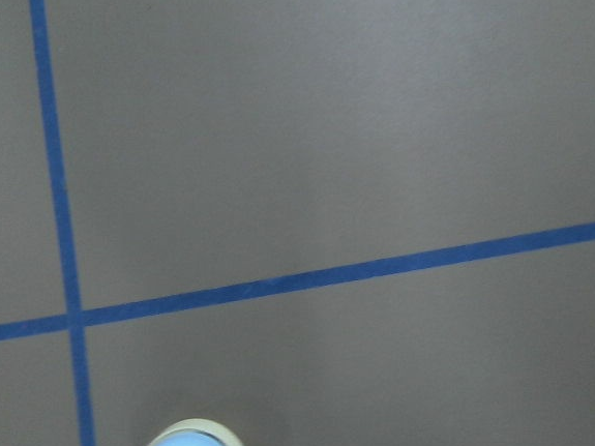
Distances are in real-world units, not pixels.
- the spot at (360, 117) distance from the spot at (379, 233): 7.2cm
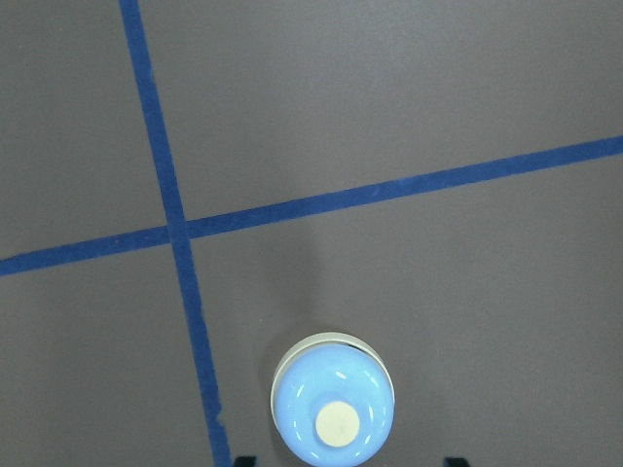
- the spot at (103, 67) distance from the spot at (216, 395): 17.5cm
